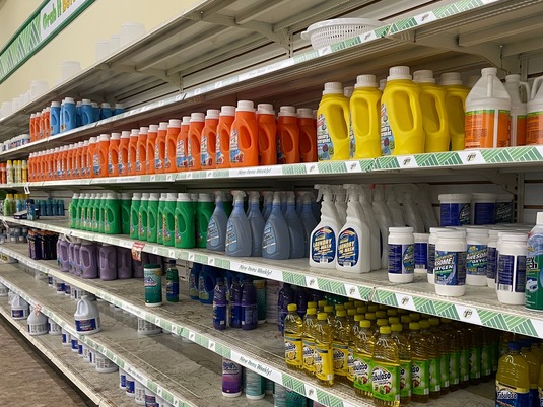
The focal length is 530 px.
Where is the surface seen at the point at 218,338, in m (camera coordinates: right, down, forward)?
(-0.24, 0.61, 2.40)

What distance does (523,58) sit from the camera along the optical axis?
1770mm

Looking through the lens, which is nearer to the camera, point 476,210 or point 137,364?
point 476,210

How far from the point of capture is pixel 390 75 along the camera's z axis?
5.18ft

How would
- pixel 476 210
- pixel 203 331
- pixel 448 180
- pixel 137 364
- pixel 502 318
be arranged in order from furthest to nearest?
1. pixel 137 364
2. pixel 203 331
3. pixel 448 180
4. pixel 476 210
5. pixel 502 318

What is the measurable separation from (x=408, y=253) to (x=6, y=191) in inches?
295

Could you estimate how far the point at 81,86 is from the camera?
4384 millimetres

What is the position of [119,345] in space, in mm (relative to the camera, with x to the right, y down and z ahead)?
(-994, 930, 3473)

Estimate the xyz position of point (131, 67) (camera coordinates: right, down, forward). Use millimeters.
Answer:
(-949, -923, 3623)

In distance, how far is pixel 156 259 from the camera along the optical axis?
4074 mm

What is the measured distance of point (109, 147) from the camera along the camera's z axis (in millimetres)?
3497

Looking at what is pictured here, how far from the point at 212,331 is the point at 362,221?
3.57 ft

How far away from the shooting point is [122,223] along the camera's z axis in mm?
3612

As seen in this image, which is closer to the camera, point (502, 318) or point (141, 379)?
point (502, 318)

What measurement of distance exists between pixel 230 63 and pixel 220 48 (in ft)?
0.37

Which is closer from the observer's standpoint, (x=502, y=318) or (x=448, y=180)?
(x=502, y=318)

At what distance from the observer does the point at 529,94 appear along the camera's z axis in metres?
1.52

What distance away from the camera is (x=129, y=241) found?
311 centimetres

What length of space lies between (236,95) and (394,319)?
58.6 inches

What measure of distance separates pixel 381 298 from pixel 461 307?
260 mm

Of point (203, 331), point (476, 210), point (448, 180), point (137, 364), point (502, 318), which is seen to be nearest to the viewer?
point (502, 318)

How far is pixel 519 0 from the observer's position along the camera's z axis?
1.26 m

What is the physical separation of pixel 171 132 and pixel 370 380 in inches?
67.6
